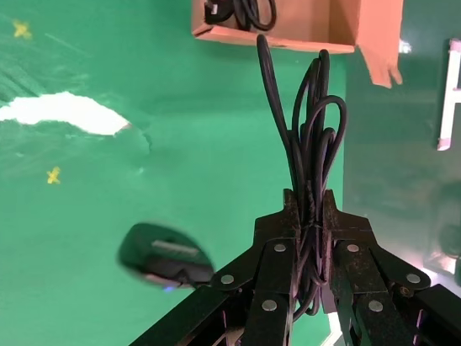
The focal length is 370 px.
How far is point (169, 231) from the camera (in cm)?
40.6
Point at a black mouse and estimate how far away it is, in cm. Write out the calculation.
Pixel: (165, 257)
Edges: (156, 282), (179, 231)
Span in pixels = sqrt((179 - 156)^2 + (282 - 231)^2) = 56 px
Actual span ≈ 6.2 cm
Depth = focal length * actual span / span in pixels = 370 * 6.2 / 56 = 41.0 cm
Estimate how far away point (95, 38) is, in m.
0.330
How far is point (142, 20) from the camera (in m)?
0.346
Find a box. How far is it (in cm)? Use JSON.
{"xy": [345, 14], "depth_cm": 43.9}
